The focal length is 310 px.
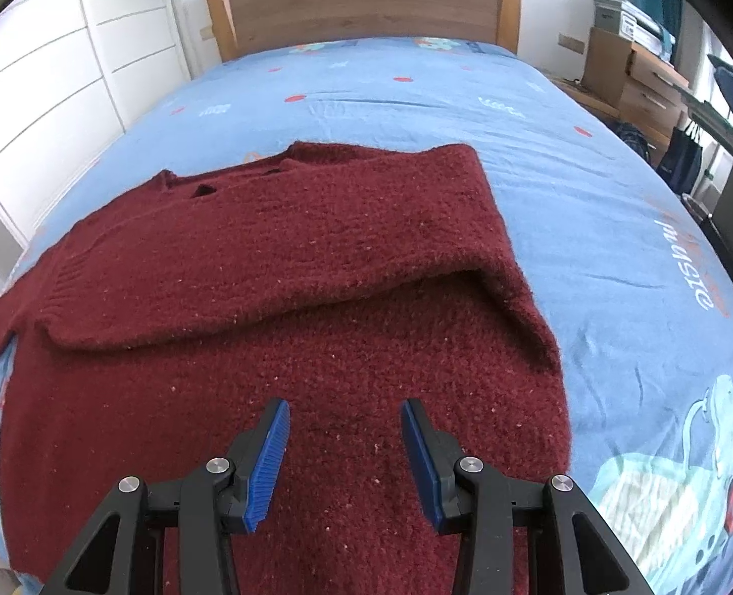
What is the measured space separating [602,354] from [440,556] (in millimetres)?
165

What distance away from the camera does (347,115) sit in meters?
0.406

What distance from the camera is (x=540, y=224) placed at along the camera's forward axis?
9.71 inches

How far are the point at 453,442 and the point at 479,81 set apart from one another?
0.800m

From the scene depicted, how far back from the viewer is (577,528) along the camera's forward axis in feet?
0.159

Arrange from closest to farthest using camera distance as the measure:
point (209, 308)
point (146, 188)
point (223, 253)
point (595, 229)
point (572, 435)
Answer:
point (572, 435)
point (209, 308)
point (223, 253)
point (595, 229)
point (146, 188)

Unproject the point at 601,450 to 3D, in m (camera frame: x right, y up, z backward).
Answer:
(0.144, -0.086, -0.131)

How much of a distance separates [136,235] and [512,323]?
0.325m

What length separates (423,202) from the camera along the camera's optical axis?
213mm

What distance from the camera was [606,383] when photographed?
155mm

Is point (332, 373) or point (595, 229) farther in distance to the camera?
point (595, 229)

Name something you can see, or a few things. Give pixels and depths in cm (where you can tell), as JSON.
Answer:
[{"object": "dark red knitted sweater", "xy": [302, 260], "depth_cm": 19.3}, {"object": "blue cartoon-print bed sheet", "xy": [404, 95], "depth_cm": 47.5}, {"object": "wooden headboard", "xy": [353, 14]}, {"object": "ribbed cuff", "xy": [66, 276]}, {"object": "desk", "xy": [627, 69]}]

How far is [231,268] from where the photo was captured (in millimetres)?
200

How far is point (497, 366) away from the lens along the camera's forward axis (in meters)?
0.158

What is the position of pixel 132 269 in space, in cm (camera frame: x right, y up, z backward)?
(-19.9, 2.9, -21.3)

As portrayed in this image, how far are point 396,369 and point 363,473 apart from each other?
0.056 metres

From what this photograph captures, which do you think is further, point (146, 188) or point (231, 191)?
point (146, 188)

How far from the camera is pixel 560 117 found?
47.2 centimetres
